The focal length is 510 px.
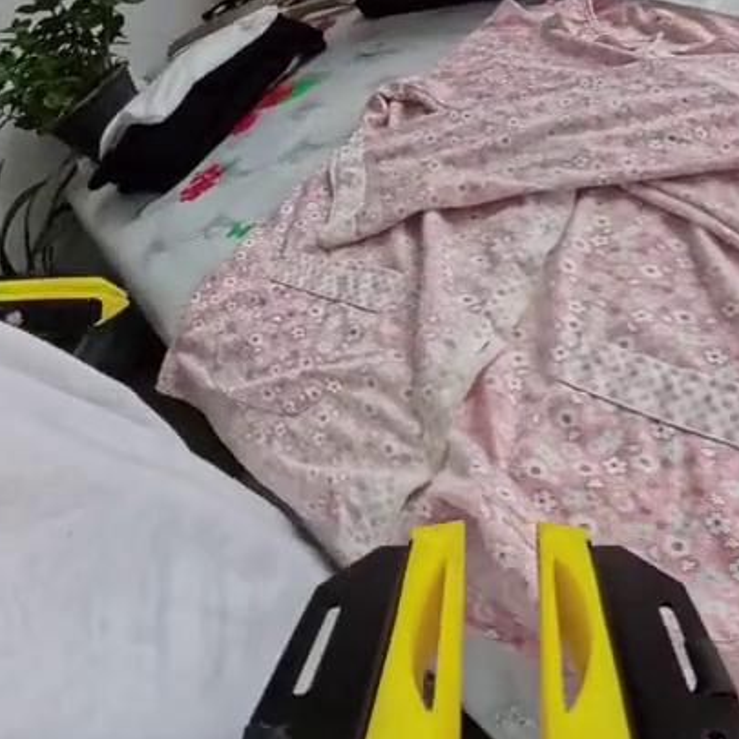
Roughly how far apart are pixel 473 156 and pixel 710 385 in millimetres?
273

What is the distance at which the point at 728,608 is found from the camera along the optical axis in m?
0.172

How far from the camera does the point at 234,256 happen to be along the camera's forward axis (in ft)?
1.706

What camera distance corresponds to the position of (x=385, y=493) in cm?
28.0

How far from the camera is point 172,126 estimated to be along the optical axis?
2.323 feet

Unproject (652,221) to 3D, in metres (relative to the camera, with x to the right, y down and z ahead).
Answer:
(0.184, -0.112, 0.322)

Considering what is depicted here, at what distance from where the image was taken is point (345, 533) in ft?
0.923

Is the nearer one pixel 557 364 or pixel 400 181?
pixel 557 364

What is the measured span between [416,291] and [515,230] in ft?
0.269

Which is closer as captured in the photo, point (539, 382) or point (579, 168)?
point (539, 382)

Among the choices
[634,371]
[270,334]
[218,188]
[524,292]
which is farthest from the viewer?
[218,188]

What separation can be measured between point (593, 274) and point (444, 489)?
0.567 feet

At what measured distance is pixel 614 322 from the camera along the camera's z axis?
0.959 feet

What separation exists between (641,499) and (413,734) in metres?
0.211

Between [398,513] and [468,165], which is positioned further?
[468,165]

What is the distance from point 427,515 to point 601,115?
0.348 m

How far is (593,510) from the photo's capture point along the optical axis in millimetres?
234

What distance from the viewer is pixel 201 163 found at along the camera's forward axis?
753mm

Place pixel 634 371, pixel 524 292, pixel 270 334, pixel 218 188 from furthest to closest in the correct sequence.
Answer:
pixel 218 188 > pixel 270 334 > pixel 524 292 > pixel 634 371

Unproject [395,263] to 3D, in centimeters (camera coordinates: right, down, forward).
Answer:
(1.8, -8.2, 40.3)

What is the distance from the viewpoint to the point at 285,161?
2.030 ft

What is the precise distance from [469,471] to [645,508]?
0.095 meters

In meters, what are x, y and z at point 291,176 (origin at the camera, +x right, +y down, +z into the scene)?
(-0.091, -0.220, 0.585)
